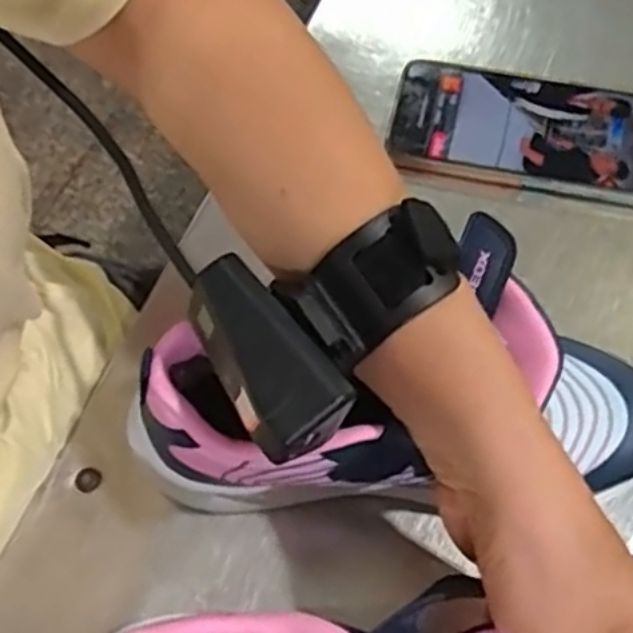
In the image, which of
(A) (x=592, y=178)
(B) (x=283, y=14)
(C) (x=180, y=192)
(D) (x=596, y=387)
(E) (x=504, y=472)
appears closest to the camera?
(E) (x=504, y=472)

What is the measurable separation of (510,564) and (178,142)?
7.59 inches

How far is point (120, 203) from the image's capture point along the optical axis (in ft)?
4.288

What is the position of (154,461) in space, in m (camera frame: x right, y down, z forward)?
(-0.072, 0.065, 0.372)

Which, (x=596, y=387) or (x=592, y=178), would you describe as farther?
(x=592, y=178)

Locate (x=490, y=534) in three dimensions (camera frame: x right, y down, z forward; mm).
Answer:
(55, 69, 263)

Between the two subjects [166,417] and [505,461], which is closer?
[505,461]

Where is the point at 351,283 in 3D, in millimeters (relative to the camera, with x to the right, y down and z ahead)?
(12, -11, 281)

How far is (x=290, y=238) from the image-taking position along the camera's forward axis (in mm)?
293

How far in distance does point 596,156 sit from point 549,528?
0.888 ft

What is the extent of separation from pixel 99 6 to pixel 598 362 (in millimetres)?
257

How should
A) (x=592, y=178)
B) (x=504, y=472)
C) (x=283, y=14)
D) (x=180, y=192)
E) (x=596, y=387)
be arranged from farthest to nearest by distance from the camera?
(x=180, y=192), (x=592, y=178), (x=596, y=387), (x=283, y=14), (x=504, y=472)

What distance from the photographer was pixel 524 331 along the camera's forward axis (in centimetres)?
30.5

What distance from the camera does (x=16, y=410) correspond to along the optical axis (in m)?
0.381

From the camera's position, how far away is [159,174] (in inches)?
50.40

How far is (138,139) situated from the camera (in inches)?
52.43

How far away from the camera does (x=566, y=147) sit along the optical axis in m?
0.463

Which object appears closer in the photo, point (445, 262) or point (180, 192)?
point (445, 262)

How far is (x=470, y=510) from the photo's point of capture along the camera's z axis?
0.271 metres

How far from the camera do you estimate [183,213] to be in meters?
1.267

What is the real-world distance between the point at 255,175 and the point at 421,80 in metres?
0.237

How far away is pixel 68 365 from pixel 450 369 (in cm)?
22.5
